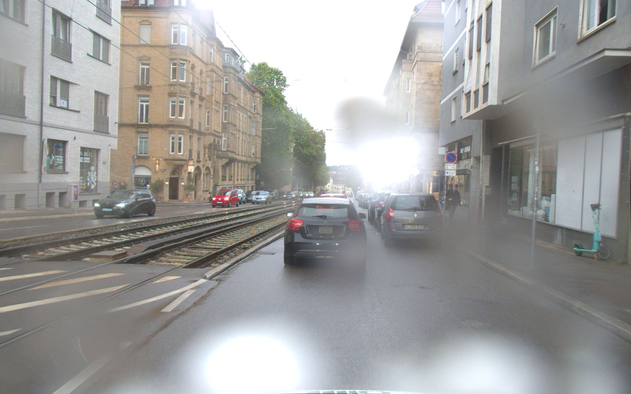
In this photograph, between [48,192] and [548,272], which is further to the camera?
[48,192]

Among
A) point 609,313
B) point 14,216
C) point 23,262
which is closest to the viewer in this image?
point 609,313

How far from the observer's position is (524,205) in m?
21.8

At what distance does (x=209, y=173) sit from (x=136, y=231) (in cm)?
4587

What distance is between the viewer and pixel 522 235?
18.1m

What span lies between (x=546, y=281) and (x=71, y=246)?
12066 millimetres

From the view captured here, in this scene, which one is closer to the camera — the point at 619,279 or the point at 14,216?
the point at 619,279

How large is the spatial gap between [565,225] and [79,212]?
24.8 metres

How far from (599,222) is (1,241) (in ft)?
46.9

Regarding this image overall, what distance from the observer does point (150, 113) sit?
5302 cm

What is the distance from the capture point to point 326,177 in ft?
35.1

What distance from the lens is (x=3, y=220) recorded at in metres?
21.8

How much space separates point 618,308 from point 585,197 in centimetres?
751

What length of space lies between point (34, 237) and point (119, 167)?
1621 inches

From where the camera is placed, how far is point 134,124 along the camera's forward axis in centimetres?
5282

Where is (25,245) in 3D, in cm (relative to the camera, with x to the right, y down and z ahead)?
(-761, 126, 1367)

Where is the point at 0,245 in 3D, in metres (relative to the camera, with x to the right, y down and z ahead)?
(-7.75, 1.19, 12.83)

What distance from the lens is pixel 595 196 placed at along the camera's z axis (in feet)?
42.5

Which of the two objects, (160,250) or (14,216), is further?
(14,216)

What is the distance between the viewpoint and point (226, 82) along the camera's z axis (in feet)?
227

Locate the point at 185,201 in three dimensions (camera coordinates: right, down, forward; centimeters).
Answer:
(-1377, 75, 5402)

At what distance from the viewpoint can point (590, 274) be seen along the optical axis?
32.1 feet

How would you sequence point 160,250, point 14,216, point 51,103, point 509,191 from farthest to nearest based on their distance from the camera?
1. point 51,103
2. point 14,216
3. point 509,191
4. point 160,250
